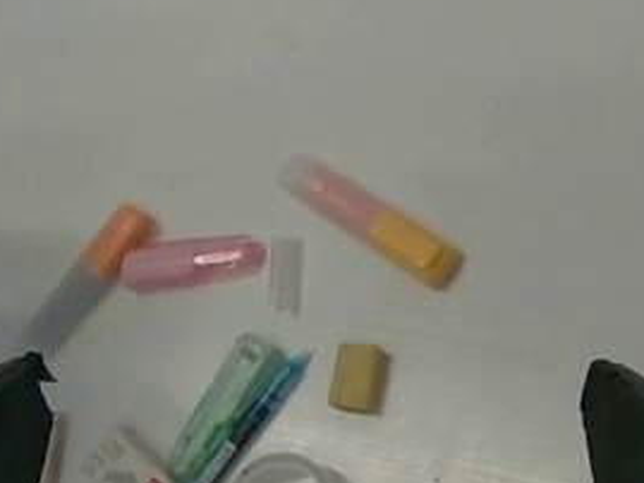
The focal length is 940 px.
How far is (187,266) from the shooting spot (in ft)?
1.74

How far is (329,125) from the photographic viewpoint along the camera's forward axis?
0.54m

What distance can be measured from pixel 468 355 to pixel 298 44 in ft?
0.75

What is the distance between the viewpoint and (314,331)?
1.631 ft

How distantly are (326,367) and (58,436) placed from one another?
0.553 ft

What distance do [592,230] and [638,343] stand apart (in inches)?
2.40

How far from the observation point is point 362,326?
1.596 feet

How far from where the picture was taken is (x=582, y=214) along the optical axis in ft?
1.51

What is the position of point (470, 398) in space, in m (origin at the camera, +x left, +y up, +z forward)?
(-0.072, -0.075, 0.449)

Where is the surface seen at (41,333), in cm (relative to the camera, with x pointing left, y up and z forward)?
(16.8, -5.5, 56.7)

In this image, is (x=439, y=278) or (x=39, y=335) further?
(x=39, y=335)

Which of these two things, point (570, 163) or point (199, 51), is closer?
point (570, 163)

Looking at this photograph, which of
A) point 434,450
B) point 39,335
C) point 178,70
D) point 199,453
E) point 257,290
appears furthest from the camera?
point 178,70

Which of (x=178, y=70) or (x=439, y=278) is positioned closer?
(x=439, y=278)

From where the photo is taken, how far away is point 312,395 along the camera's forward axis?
1.588 ft

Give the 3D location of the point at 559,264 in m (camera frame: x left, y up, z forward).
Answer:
(-0.116, -0.011, 0.456)

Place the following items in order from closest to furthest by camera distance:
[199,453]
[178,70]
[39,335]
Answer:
[199,453] < [39,335] < [178,70]

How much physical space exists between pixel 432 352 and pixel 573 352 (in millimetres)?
69

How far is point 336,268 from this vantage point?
506 mm

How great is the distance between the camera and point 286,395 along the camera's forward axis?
489mm

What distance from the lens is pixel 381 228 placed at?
48.6 centimetres

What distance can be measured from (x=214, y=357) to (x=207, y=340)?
0.036 feet

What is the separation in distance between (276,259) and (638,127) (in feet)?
0.67
